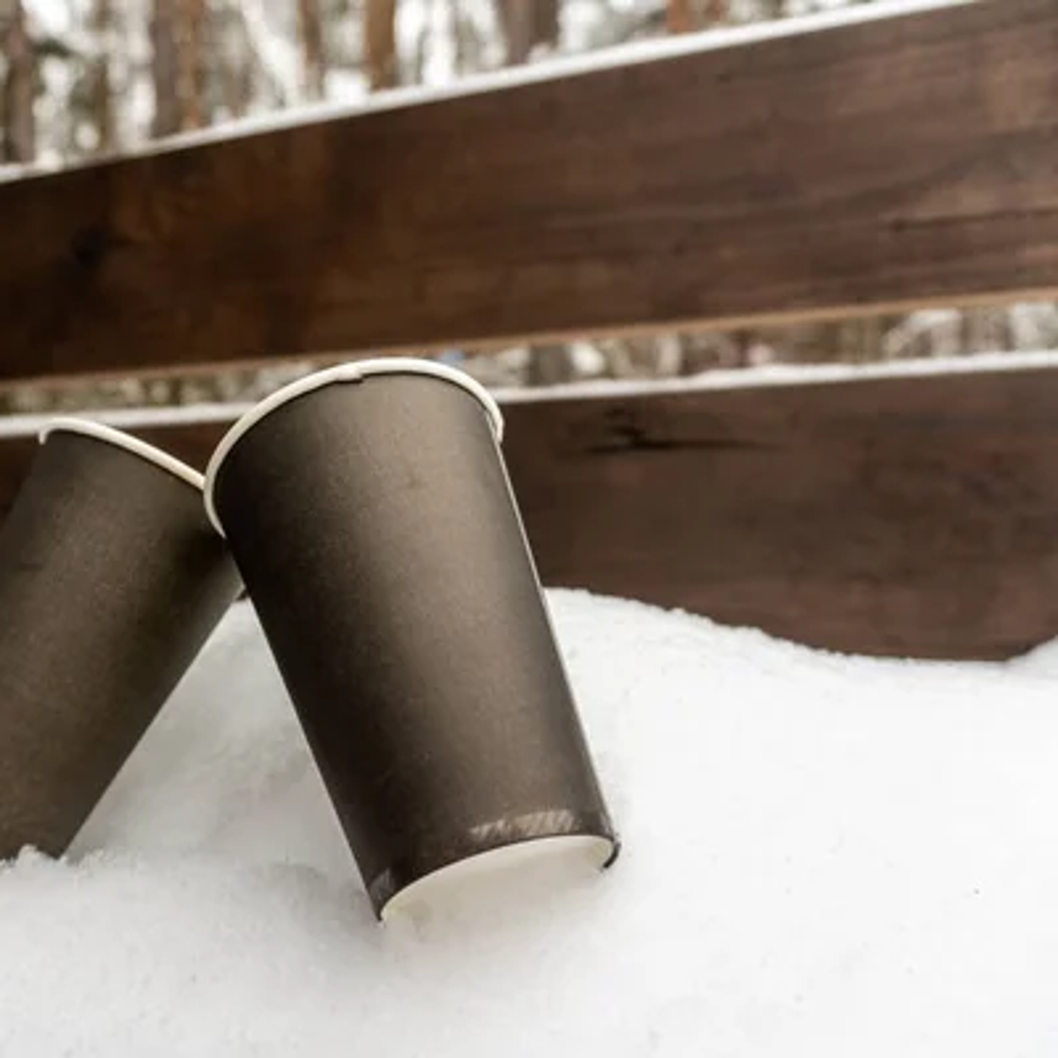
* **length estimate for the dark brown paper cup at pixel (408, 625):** 14 centimetres
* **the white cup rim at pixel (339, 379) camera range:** 52 centimetres
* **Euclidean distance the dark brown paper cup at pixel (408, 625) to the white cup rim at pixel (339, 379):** 7 centimetres
